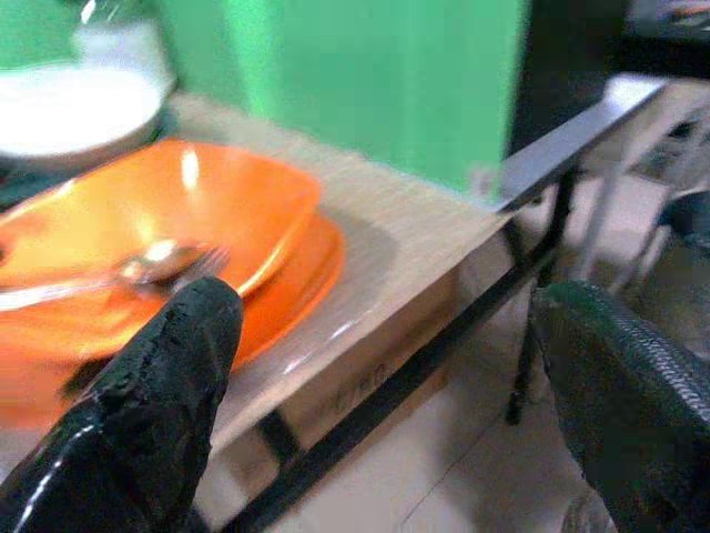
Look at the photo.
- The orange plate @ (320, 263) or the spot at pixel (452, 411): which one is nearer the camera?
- the orange plate @ (320, 263)
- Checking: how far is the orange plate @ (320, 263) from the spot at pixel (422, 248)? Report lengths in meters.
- roughly 0.074 meters
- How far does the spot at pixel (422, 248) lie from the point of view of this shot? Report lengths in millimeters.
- roughly 308 millimeters
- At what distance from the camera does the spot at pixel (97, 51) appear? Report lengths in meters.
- roughly 0.519 meters
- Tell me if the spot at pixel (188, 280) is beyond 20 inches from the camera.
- no
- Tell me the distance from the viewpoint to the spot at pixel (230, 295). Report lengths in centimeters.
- roughly 9.2 centimeters
